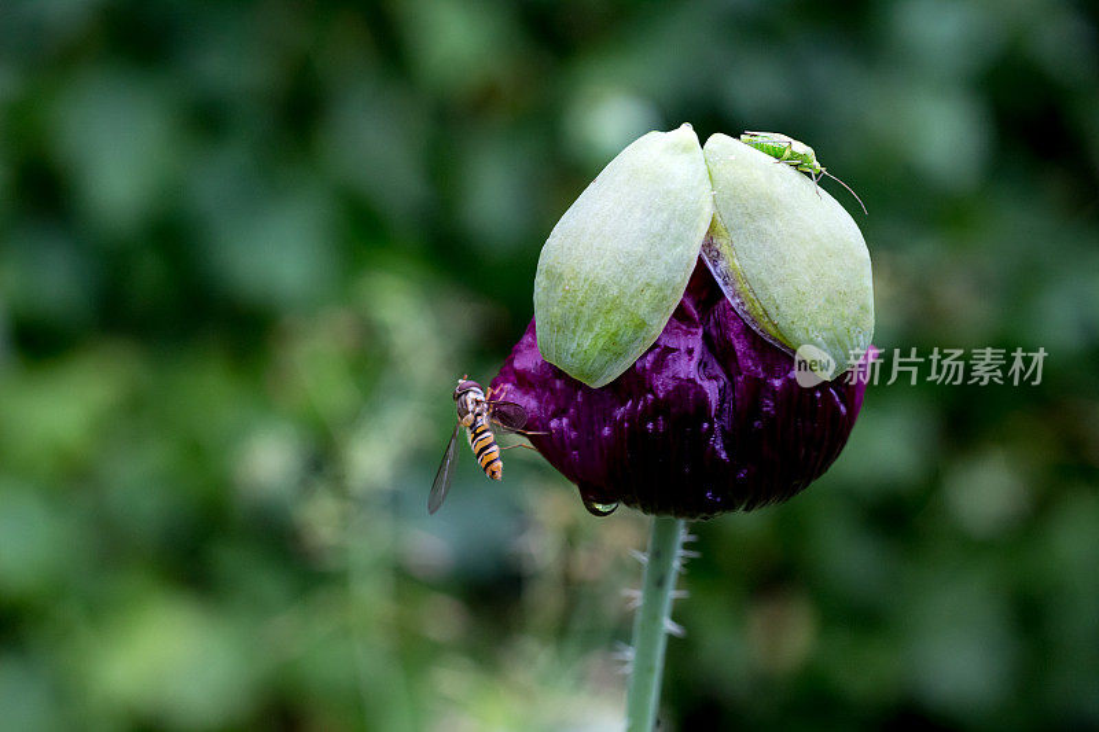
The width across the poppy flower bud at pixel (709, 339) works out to 3.5 cm.
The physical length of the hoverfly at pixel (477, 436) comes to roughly 1.4 cm.
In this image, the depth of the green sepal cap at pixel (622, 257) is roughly 15.3 cm.
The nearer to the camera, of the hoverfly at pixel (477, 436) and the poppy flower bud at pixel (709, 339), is the poppy flower bud.
